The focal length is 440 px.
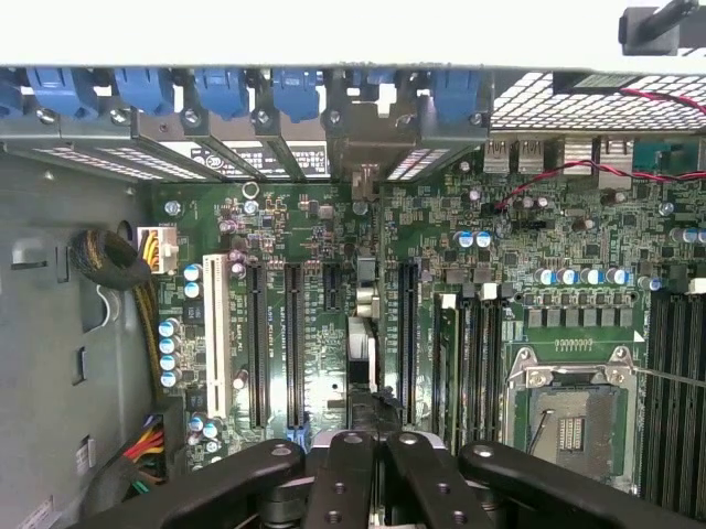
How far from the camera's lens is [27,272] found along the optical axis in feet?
0.482

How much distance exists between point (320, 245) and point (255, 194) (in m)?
0.044

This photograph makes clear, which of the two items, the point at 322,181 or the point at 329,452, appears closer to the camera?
the point at 329,452

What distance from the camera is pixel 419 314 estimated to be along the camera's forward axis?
0.237 meters

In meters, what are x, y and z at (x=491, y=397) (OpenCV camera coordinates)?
(0.078, 0.071, 0.241)

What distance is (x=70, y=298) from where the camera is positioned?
0.562 feet

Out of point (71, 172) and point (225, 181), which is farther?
point (225, 181)

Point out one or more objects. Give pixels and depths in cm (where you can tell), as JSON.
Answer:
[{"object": "gpu", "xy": [362, 348]}, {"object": "memory sticks", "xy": [452, 369], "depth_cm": 23.9}, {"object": "motherboard", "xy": [332, 287], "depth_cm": 23.4}, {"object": "blue latches", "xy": [298, 94], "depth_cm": 11.2}, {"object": "small capacitors", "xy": [169, 348], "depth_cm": 22.7}]

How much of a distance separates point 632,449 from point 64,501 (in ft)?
0.934

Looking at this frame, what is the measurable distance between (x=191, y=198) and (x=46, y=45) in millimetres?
152

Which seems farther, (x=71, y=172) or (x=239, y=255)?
(x=239, y=255)

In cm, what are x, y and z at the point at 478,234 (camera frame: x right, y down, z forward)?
(6.6, -1.9, 22.9)

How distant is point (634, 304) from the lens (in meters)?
0.242

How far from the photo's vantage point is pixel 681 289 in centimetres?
23.1

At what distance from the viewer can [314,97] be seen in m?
0.114

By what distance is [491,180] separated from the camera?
0.757 feet

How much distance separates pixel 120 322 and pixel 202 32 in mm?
168

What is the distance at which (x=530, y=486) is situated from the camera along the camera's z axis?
8.9 cm
